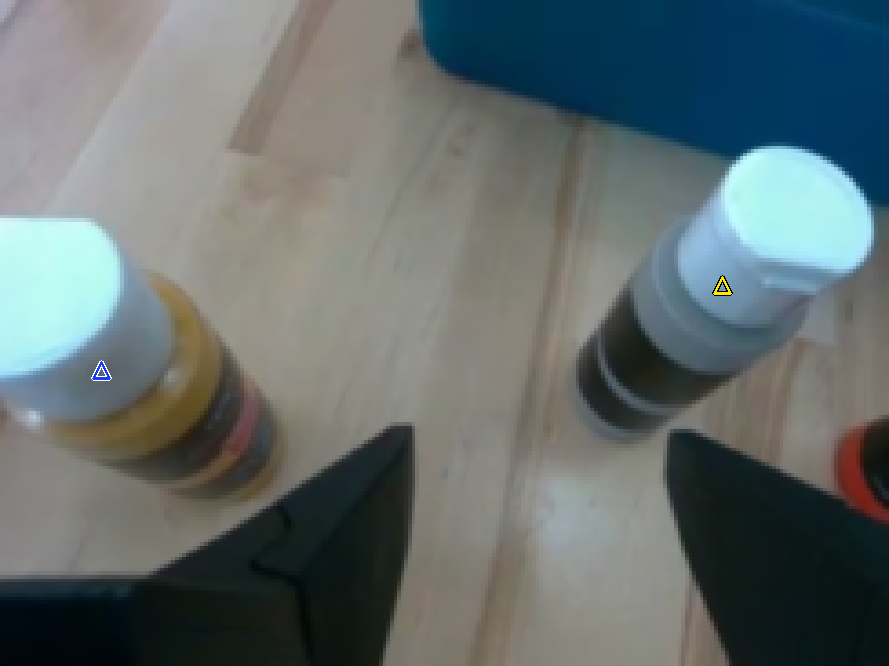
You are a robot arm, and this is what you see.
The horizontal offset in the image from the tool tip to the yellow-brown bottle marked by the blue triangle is 2.6 in to the left.
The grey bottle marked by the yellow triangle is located 1.7 in from the end effector's fingertips.
